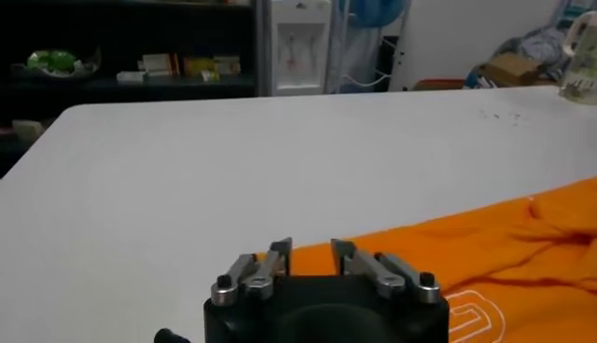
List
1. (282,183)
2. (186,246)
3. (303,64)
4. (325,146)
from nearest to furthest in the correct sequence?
(186,246)
(282,183)
(325,146)
(303,64)

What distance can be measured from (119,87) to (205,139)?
1.338 metres

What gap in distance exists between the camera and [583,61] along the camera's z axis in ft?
2.296

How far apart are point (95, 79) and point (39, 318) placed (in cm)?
167.5

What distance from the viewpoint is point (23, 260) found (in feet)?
0.989

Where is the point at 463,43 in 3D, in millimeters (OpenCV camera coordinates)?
(1131, -915, 2123)

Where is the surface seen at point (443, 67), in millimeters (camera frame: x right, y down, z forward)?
(1027, -771, 2198)

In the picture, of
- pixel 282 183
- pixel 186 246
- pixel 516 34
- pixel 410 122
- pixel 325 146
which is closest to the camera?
pixel 186 246

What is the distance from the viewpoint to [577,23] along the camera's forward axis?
733 millimetres

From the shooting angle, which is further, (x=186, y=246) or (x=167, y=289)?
(x=186, y=246)

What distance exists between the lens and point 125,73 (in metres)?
1.607

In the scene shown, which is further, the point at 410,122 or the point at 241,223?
the point at 410,122

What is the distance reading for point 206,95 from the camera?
6.108 ft

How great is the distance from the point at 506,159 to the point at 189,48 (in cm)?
173.4

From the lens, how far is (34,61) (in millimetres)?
1418

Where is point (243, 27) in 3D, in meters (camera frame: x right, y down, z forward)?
(-0.329, -0.841, 1.748)

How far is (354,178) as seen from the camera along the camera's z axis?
441 millimetres

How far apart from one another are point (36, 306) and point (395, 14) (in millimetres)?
1698

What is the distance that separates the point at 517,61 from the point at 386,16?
1.161 meters

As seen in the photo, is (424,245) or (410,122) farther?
(410,122)

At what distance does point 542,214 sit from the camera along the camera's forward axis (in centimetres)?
38.0

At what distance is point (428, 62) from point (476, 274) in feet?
7.148

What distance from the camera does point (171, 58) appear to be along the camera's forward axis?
1.684 meters
